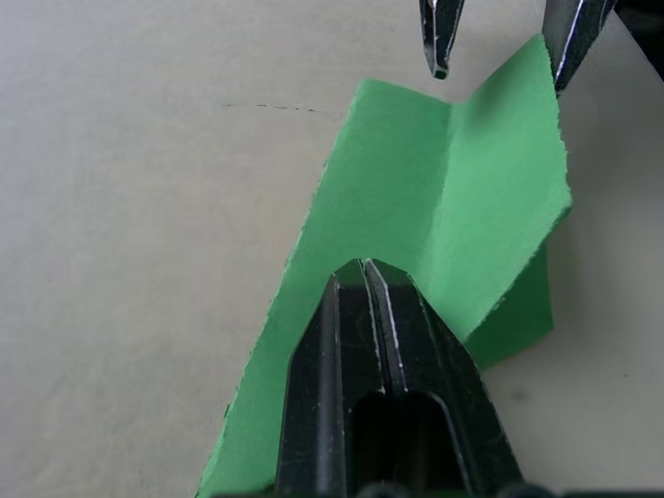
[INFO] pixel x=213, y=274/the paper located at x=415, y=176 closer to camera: pixel x=213, y=274
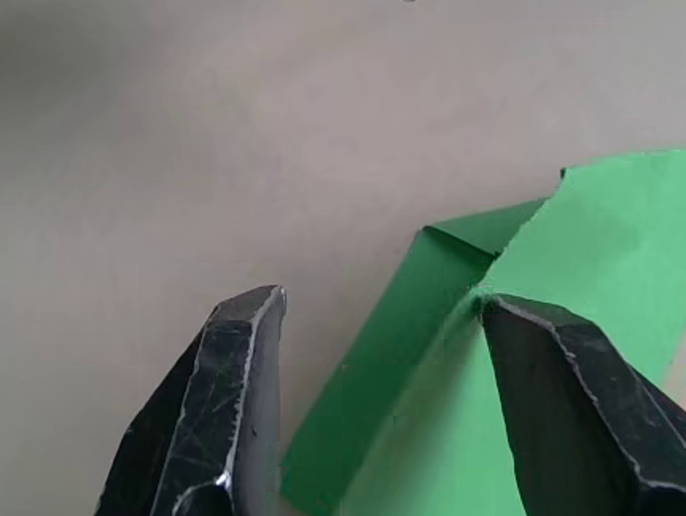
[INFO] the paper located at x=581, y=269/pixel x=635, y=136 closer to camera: paper located at x=581, y=269
